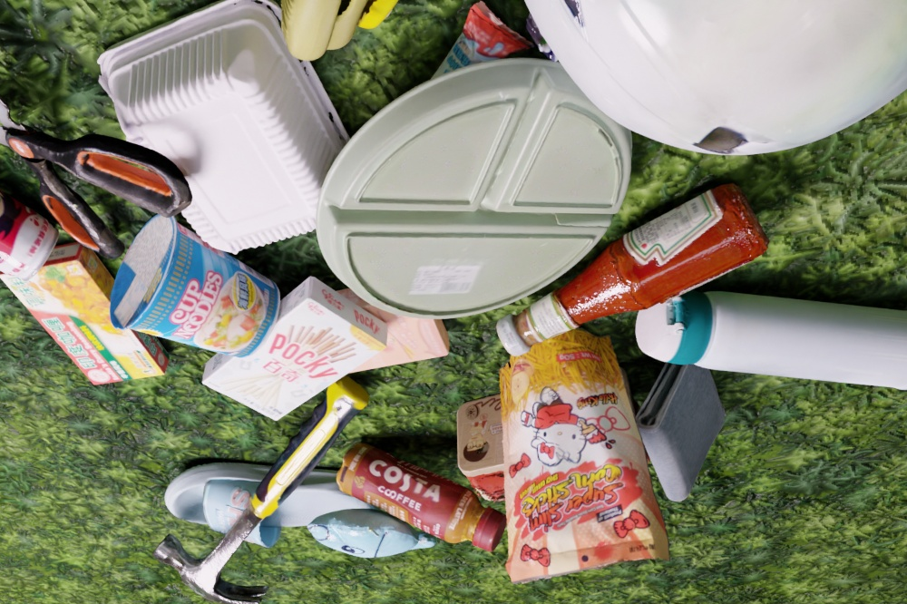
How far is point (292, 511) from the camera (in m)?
0.909
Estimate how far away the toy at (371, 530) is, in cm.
90.3
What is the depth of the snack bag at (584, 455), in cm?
70.3
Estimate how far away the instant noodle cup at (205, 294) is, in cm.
66.4
